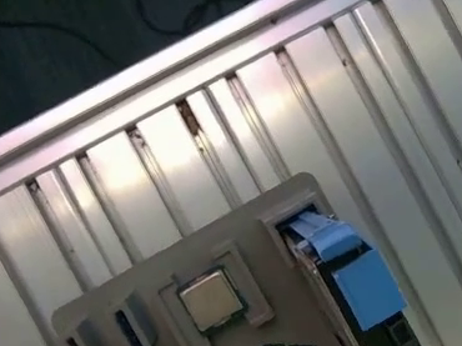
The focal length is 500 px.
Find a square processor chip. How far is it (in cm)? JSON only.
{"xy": [210, 299], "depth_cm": 32.7}
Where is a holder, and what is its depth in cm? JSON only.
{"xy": [247, 246], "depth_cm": 34.0}
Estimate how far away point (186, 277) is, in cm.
33.6
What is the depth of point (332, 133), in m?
0.35
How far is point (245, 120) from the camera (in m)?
0.35
